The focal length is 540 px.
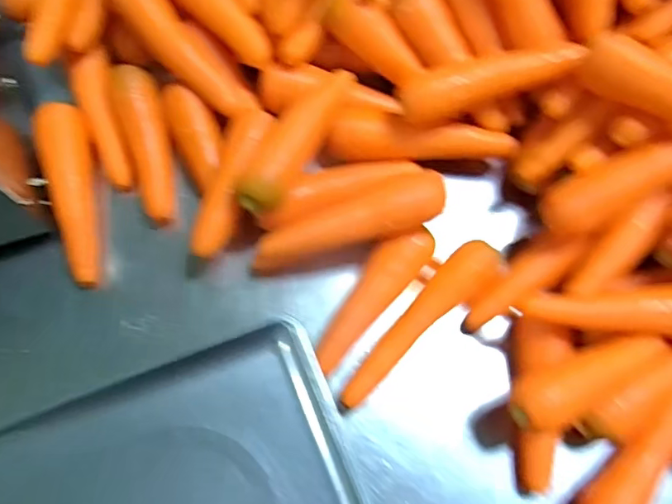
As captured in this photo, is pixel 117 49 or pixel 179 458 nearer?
pixel 179 458

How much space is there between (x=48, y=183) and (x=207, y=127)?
160mm

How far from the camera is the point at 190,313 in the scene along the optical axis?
0.506 meters

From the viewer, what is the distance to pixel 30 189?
1.611 feet

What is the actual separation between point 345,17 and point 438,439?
0.405m

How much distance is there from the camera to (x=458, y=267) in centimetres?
49.2

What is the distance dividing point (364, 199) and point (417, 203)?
4.5cm

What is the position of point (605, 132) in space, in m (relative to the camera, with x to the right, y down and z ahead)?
(0.232, -0.101, 0.489)

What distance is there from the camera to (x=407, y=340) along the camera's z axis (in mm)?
486

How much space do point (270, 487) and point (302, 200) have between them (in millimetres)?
236

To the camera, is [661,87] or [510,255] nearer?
[661,87]

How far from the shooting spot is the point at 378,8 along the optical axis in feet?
1.811

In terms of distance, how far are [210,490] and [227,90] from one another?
1.182ft

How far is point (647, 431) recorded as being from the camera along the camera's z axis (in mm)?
447

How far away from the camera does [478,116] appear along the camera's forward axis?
1.785ft

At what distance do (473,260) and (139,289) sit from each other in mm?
316

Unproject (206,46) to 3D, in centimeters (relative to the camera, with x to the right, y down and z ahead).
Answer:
(-12.8, -19.7, 54.0)

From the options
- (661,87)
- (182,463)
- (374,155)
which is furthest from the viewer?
(374,155)

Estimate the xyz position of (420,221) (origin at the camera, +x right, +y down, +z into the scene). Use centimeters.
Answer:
(7.3, -2.5, 48.3)

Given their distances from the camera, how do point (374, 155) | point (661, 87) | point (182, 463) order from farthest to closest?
point (374, 155)
point (661, 87)
point (182, 463)

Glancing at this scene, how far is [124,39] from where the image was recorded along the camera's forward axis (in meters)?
0.563

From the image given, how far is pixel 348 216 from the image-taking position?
475 millimetres

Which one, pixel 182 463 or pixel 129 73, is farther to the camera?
pixel 129 73
